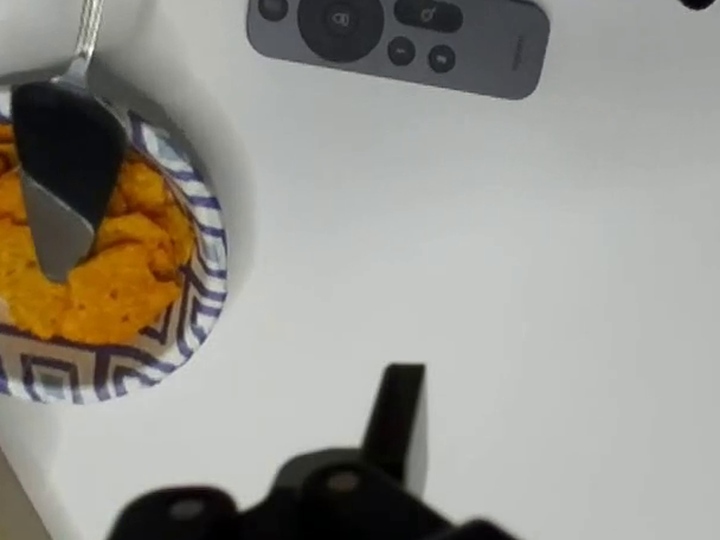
Where in the image do you see the remote, and how far from the camera (in inches)? -> (486,69), 16.6 inches
Report the depth value at the surface at (105,519). [inches] -> Approximately 20.4 inches.
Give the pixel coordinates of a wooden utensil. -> Not in the image.
The surface at (584,479) nearer to the lens than the surface at (245,182)? -> No.
